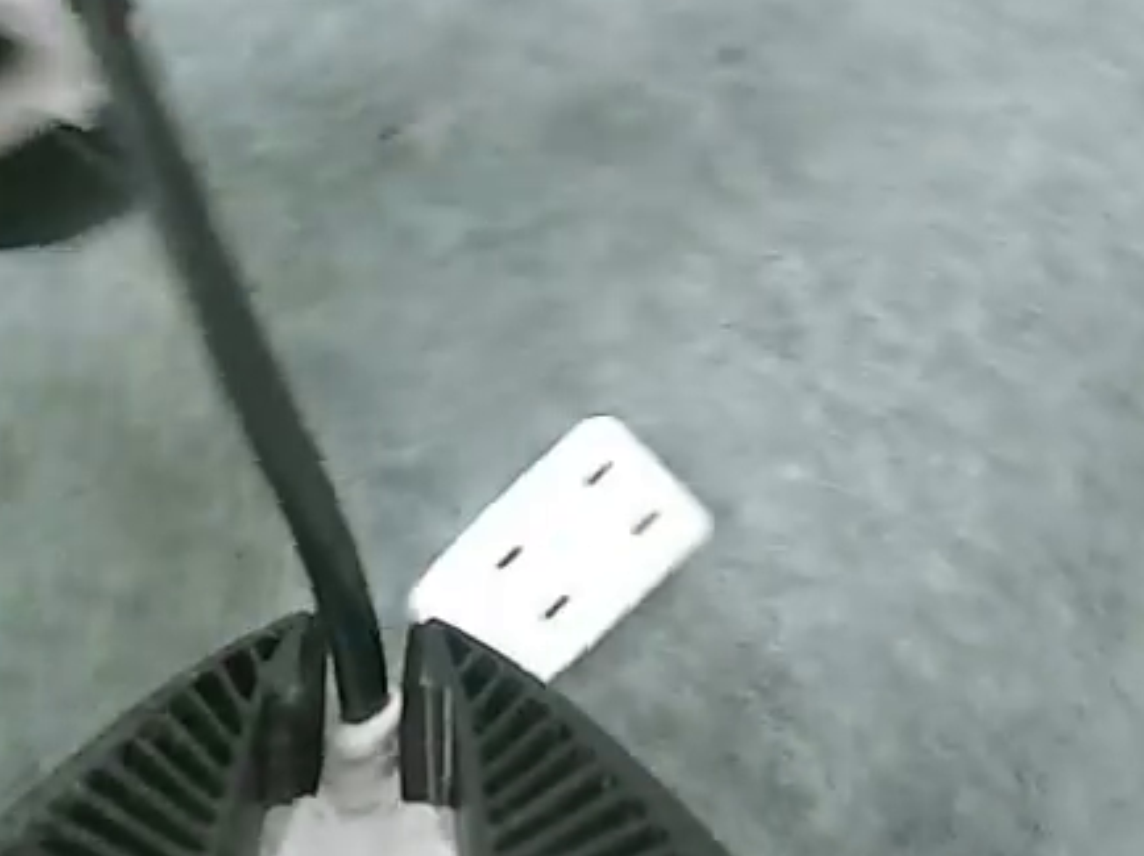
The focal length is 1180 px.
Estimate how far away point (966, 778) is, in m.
0.227
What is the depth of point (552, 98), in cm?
25.6
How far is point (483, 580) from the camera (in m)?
0.209
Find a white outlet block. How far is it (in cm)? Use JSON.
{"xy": [562, 549], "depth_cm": 20.9}
